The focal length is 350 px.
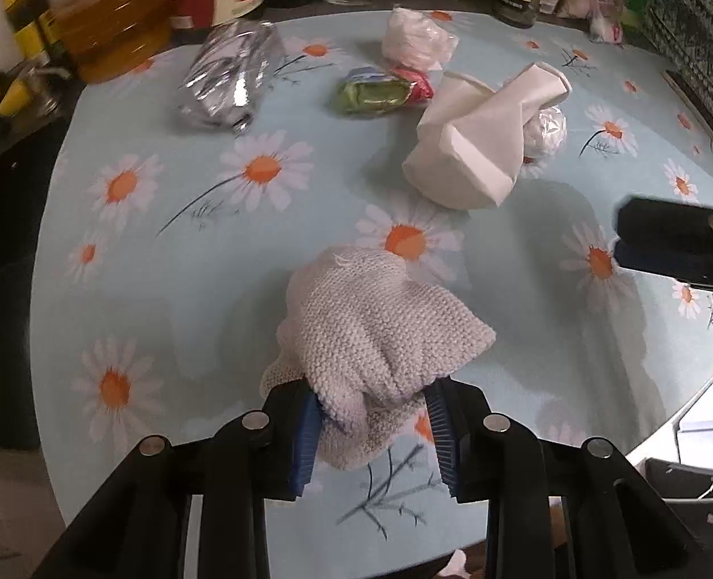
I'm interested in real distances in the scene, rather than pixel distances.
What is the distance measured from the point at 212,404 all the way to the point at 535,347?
171 mm

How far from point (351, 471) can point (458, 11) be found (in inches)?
16.76

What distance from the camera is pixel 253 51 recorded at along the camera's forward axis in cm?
17.5

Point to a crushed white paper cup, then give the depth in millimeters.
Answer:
[482, 134], 138 millimeters

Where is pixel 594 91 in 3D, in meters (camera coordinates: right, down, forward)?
(0.240, -0.199, 0.252)

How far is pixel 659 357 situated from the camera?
0.169 metres

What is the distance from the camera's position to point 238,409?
0.518ft

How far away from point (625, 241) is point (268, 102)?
0.234 m

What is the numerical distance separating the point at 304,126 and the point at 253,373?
0.516ft

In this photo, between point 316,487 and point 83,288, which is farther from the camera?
point 83,288

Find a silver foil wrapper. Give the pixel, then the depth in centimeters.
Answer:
(230, 77), 17.4 centimeters

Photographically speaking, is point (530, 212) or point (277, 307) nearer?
point (277, 307)

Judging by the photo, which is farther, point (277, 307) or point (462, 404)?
point (277, 307)

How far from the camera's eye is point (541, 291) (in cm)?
18.2

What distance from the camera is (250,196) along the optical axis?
194 millimetres

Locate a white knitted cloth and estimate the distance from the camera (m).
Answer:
[377, 328], 0.101 m

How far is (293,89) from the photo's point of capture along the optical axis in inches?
8.86

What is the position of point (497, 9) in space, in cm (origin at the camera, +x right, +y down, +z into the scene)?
(15.3, -31.1, 27.4)

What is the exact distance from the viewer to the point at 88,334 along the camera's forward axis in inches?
6.45

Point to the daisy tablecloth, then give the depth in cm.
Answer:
(150, 253), 18.1 cm

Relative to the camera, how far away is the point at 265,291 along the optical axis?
17.7 cm
